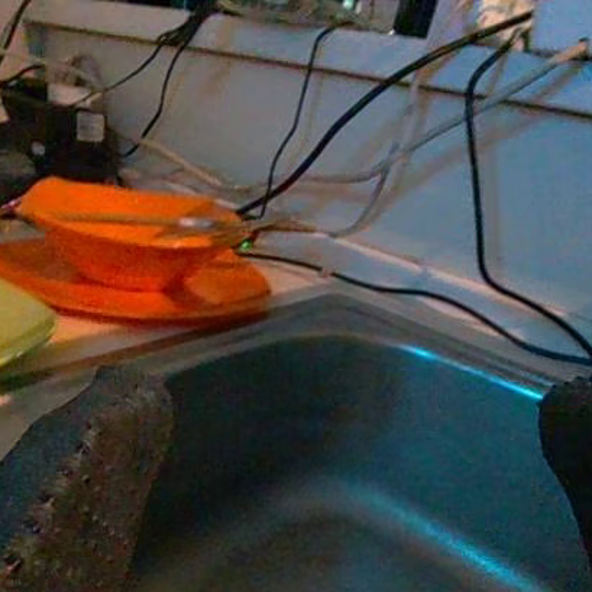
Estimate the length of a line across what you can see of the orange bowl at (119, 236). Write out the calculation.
True span ≈ 12.7 cm
Endpoints: (41, 227), (222, 250)
Apparent span = √((222 - 41)² + (250 - 227)²) = 182 px
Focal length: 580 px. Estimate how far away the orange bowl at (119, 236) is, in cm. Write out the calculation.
Depth = focal length × true span / apparent span = 580 × 12.7 / 182 = 40.5 cm
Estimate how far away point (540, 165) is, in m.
0.467
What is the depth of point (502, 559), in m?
0.461
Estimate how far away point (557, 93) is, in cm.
44.2
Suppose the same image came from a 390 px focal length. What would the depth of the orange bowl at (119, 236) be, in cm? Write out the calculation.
Depth = focal length × true span / apparent span = 390 × 12.7 / 182 = 27.2 cm
